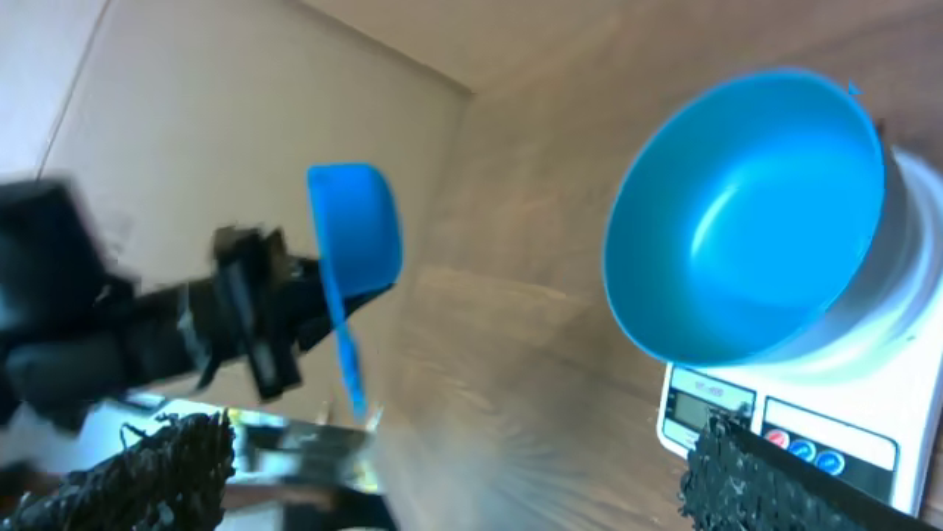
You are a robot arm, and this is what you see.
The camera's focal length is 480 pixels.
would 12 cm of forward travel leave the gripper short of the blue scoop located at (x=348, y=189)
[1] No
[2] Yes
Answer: [2]
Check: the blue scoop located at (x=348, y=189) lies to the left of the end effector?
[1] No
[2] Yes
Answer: [2]
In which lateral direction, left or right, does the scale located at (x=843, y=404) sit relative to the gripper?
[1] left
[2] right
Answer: [2]
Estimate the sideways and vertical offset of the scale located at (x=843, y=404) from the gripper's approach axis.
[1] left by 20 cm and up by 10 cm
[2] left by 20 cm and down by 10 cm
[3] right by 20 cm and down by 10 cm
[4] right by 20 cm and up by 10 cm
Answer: [3]
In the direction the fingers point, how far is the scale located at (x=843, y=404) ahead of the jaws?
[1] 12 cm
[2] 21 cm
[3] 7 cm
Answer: [1]
